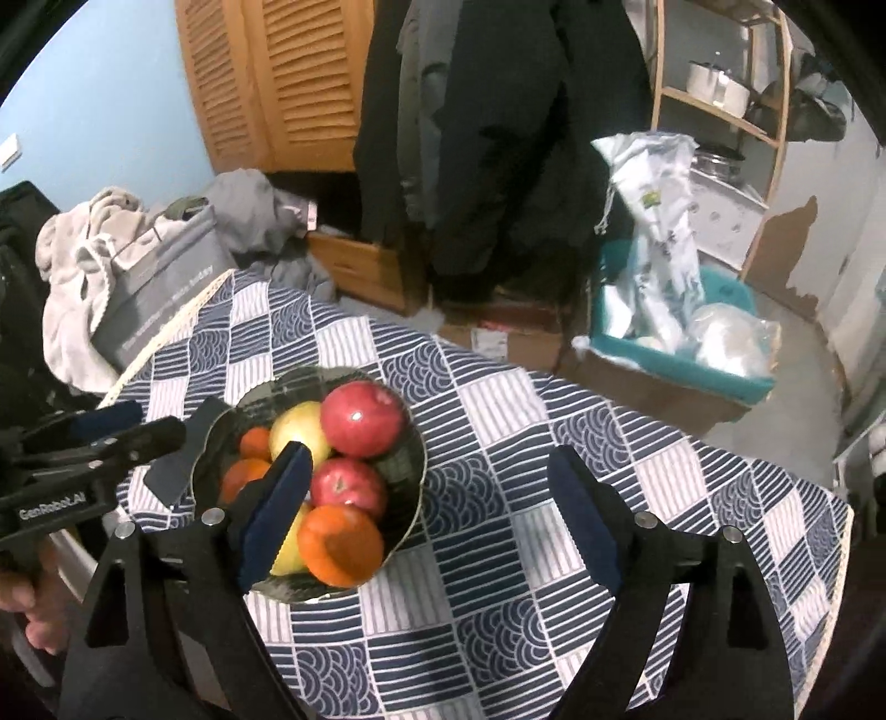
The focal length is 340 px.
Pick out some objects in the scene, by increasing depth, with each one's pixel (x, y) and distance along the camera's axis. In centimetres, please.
1. orange fruit: [340, 545], 18.8 cm
2. yellow apple: [288, 560], 21.6 cm
3. red apple: [339, 481], 25.5 cm
4. orange fruit: [242, 472], 26.6 cm
5. red apple: [362, 418], 28.0 cm
6. yellow apple: [300, 423], 29.1 cm
7. orange fruit: [254, 443], 30.4 cm
8. dark glass bowl: [403, 469], 31.6 cm
9. gray storage basket: [145, 297], 42.4 cm
10. white plastic bag: [660, 282], 42.6 cm
11. cardboard box: [694, 411], 43.4 cm
12. black coat: [384, 218], 60.4 cm
13. cardboard box: [530, 338], 68.5 cm

